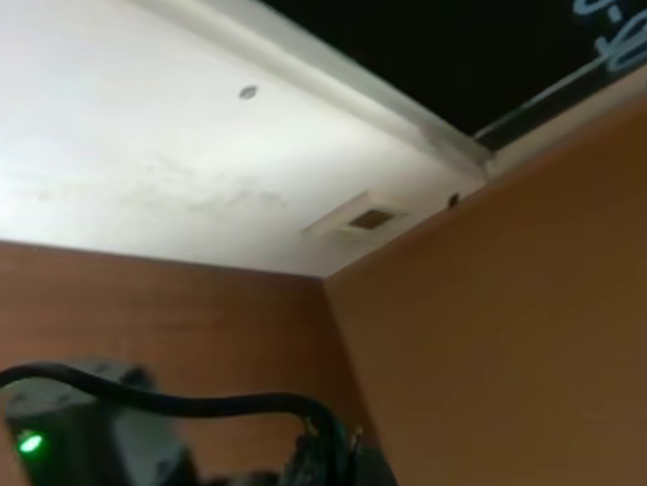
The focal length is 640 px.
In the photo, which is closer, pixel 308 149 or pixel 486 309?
pixel 308 149

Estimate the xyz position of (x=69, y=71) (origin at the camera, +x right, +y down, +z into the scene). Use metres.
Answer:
(-0.206, -0.140, 0.524)

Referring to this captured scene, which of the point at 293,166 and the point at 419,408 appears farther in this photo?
the point at 419,408

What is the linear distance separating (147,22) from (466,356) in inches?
29.89

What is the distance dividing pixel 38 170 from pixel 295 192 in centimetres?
33.4

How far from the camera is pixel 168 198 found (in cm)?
76.2

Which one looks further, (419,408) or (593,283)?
(419,408)

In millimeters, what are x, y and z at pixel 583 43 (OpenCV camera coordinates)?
(358, -273, 855)

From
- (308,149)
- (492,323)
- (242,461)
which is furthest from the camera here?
(492,323)

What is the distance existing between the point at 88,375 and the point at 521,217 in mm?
865

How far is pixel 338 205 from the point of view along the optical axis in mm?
949

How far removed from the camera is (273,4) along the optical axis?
0.612 meters

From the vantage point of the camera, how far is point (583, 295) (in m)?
0.957

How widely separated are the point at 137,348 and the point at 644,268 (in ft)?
2.366

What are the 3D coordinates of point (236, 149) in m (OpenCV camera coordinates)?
(-0.096, -0.105, 0.716)

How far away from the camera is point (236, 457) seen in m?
0.839

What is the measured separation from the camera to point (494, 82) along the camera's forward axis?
873 mm

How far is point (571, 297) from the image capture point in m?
0.967

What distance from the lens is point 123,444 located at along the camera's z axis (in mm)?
281

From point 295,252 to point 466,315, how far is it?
1.012 feet

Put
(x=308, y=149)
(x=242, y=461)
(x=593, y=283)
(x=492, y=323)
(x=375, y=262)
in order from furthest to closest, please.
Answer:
(x=375, y=262) > (x=492, y=323) > (x=593, y=283) > (x=242, y=461) > (x=308, y=149)

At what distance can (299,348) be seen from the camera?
1072mm

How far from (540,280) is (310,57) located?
1.849 ft
